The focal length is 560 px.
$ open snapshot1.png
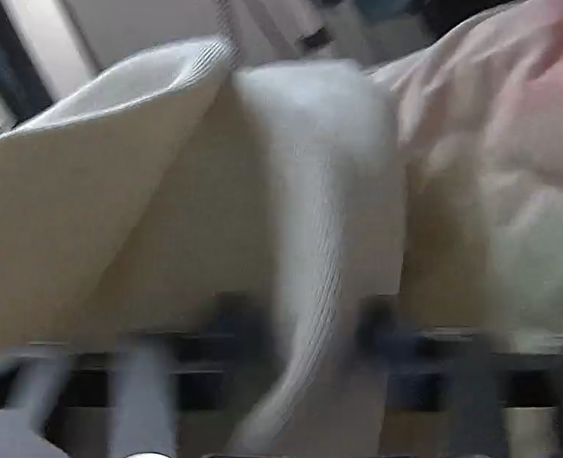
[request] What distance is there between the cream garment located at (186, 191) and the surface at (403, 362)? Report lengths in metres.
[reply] roughly 0.072 m
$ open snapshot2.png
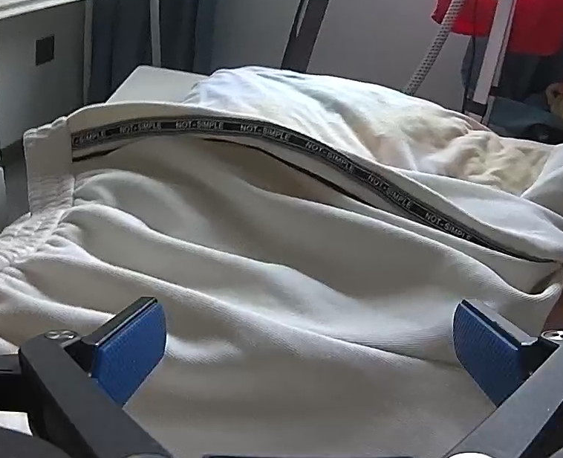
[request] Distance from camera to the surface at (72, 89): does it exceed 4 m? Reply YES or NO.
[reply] NO
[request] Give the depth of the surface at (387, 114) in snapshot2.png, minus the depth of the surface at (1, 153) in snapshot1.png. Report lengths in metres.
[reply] 0.496 m
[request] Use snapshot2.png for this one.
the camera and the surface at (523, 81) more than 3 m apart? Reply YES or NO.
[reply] NO
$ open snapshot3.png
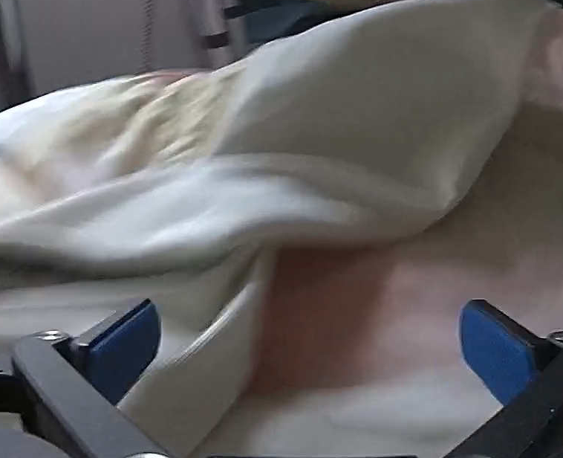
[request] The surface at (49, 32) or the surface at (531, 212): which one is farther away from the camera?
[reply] the surface at (49, 32)
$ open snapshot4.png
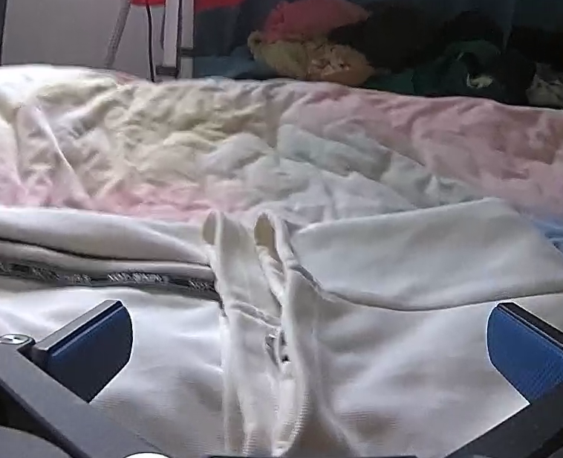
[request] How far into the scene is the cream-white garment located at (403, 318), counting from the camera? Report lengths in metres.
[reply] roughly 0.320 m
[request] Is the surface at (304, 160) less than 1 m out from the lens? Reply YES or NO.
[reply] YES
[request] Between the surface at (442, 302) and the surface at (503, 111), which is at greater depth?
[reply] the surface at (503, 111)
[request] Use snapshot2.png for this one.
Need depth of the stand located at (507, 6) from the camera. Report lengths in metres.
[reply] roughly 1.064 m
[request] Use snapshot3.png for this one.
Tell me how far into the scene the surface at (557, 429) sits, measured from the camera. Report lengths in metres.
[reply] roughly 0.073 m
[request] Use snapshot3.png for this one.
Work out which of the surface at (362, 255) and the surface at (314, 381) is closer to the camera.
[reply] the surface at (314, 381)
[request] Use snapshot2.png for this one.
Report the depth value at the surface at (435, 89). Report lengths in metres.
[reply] roughly 1.500 m
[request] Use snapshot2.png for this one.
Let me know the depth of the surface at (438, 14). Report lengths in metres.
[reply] roughly 1.326 m
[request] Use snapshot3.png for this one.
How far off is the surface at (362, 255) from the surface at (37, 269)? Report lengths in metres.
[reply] roughly 0.178 m
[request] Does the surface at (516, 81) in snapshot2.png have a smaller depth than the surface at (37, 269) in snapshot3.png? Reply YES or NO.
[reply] NO
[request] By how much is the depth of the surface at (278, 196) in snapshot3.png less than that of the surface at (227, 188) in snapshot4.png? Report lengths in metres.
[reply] 0.229 m
